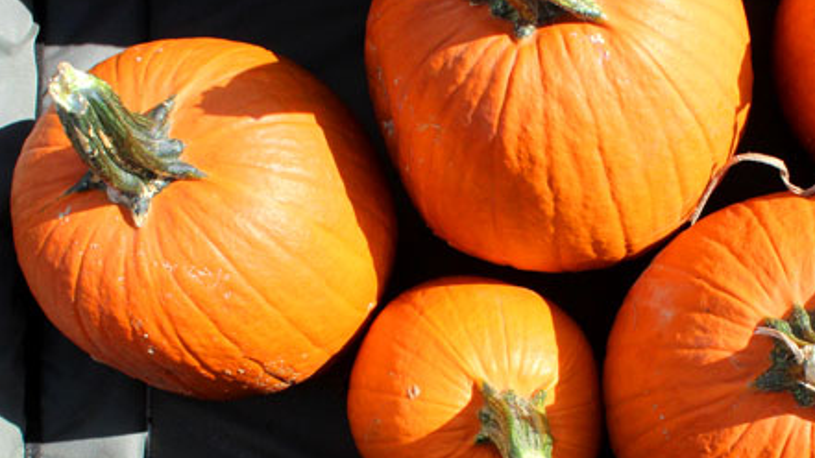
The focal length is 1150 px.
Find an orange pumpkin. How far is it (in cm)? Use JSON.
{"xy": [559, 65], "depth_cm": 74.8}
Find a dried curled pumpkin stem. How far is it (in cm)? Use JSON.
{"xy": [117, 141], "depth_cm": 76.5}
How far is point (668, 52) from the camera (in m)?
0.765
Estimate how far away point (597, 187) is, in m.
0.790
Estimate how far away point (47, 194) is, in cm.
84.2
